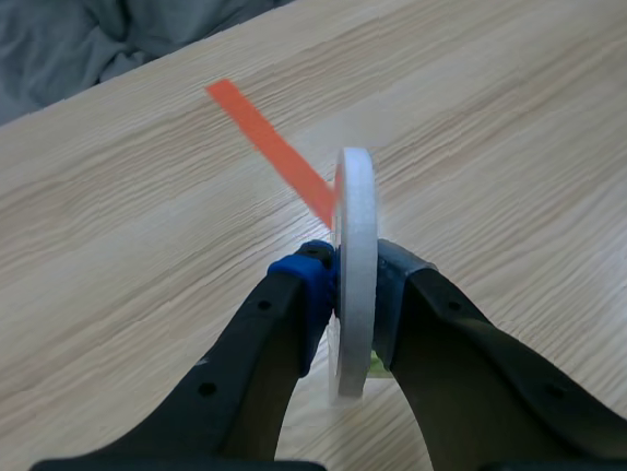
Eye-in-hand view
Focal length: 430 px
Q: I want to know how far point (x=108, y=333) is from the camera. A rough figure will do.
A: around 0.23 metres
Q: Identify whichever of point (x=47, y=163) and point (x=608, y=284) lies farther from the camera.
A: point (x=47, y=163)
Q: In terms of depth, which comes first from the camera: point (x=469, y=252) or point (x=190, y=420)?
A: point (x=190, y=420)
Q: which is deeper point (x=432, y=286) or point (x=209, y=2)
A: point (x=209, y=2)
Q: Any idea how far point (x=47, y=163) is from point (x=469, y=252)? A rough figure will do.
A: around 0.30 metres
